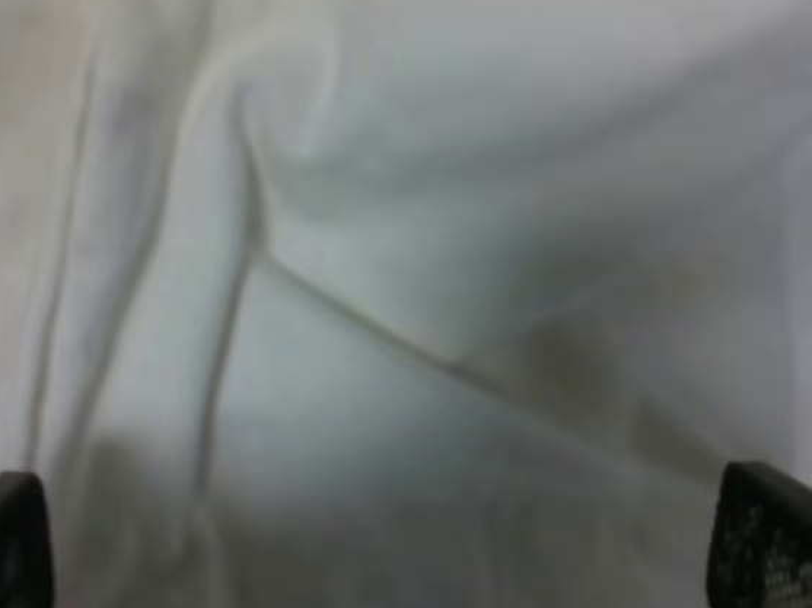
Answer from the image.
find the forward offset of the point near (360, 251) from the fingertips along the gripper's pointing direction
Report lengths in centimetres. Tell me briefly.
The point near (360, 251): 5.5 centimeters.
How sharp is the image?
Blurry, with soft detail
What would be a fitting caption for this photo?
Creased white fabric seen up close between two dark gripper tips.
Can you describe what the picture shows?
A close, blurry view of wrinkled white or pale grey cloth with several folds, with a dark gripper tip in each lower corner.
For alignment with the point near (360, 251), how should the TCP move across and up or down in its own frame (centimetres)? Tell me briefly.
0.1 centimeters left and 2.3 centimeters up in the tool frame.
